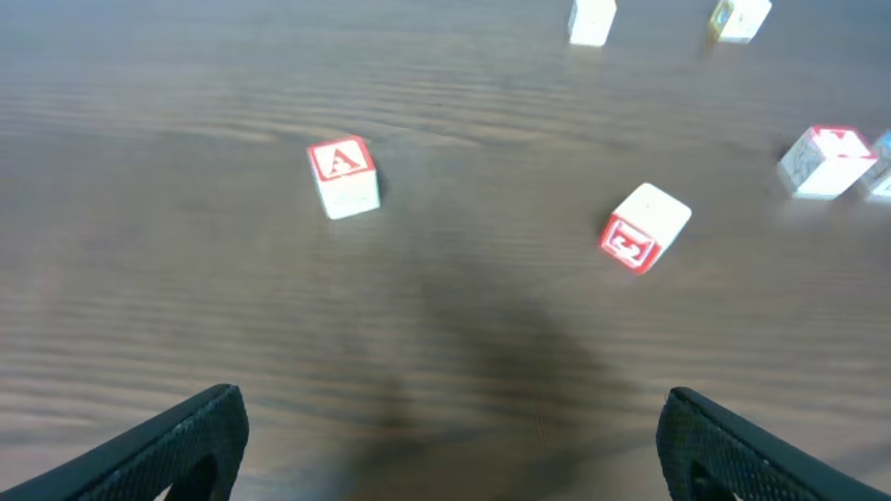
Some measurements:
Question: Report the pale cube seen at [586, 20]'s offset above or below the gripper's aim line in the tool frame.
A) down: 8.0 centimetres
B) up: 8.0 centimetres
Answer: B

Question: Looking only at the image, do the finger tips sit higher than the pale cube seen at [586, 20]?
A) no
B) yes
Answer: A

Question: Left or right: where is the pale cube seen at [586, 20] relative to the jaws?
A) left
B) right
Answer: B

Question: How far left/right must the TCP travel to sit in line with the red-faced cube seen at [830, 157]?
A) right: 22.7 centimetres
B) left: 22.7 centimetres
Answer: A

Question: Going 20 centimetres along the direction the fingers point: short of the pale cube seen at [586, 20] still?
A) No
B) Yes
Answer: B

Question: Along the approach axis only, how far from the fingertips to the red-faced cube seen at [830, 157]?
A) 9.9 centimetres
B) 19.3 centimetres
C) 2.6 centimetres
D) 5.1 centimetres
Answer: B

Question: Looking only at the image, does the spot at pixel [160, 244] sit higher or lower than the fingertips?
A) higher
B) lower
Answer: A

